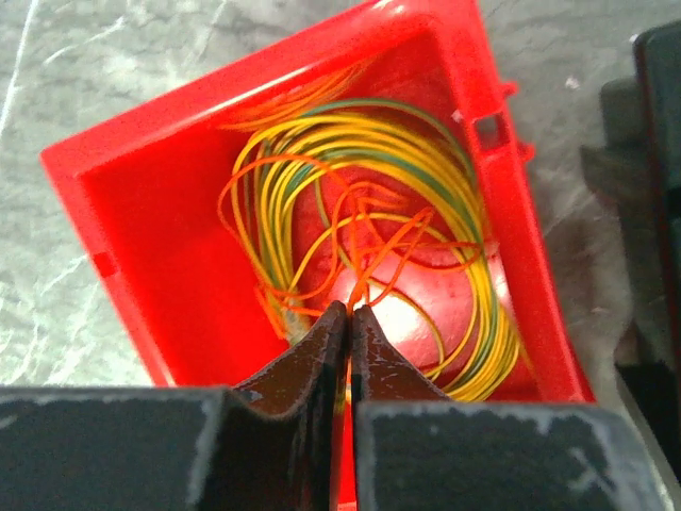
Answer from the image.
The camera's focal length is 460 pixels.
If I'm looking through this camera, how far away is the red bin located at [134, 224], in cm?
14.2 centimeters
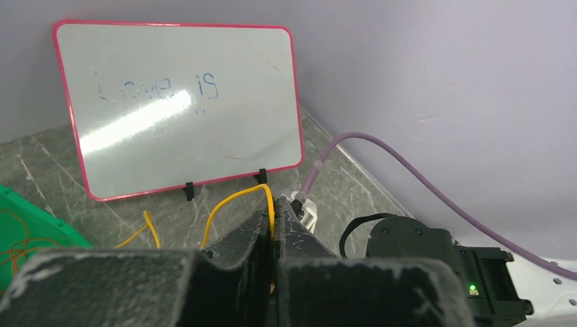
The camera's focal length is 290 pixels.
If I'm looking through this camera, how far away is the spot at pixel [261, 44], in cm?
59.5 centimeters
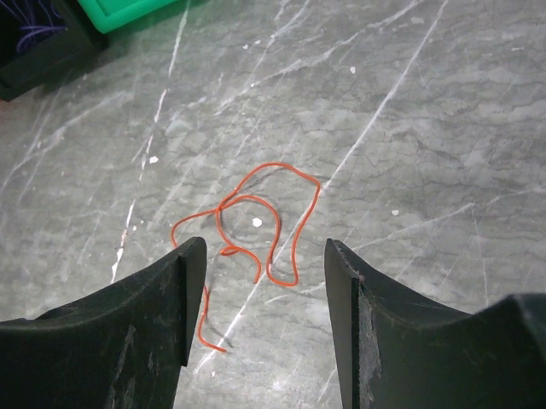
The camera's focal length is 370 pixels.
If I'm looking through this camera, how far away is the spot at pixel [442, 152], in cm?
23.7 centimeters
